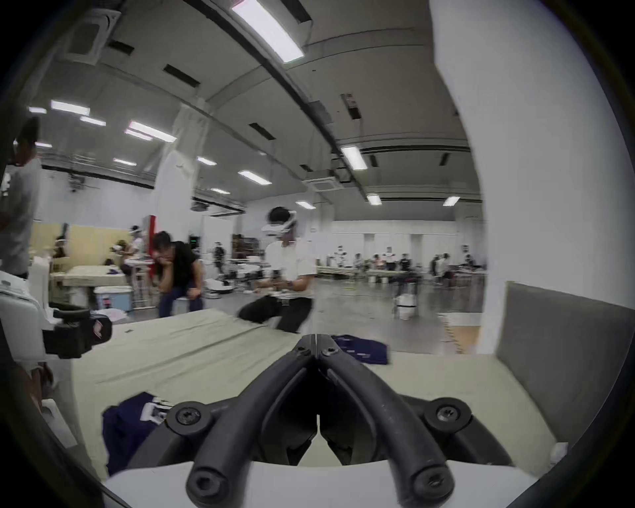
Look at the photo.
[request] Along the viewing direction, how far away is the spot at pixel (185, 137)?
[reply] The depth is 346.2 cm.
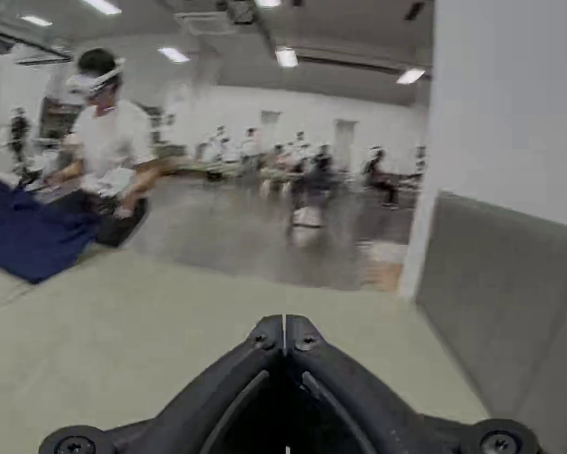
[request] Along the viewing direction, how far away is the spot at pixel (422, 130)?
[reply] The depth is 845.9 cm.
